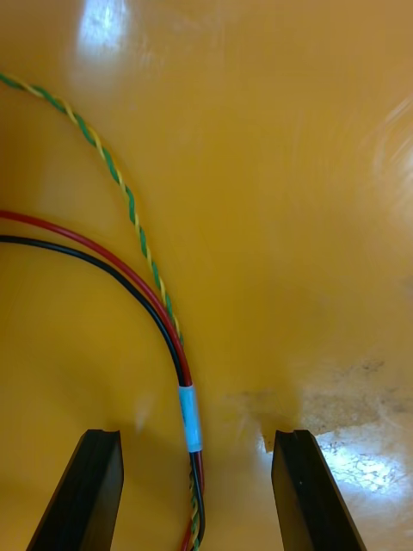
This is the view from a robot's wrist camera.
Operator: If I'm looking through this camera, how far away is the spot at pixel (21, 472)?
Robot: 11.5 cm
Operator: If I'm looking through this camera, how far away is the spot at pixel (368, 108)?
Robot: 7.8 cm
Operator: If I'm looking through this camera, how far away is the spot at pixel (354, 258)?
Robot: 8.8 cm
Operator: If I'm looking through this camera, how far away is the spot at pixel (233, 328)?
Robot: 9.5 cm
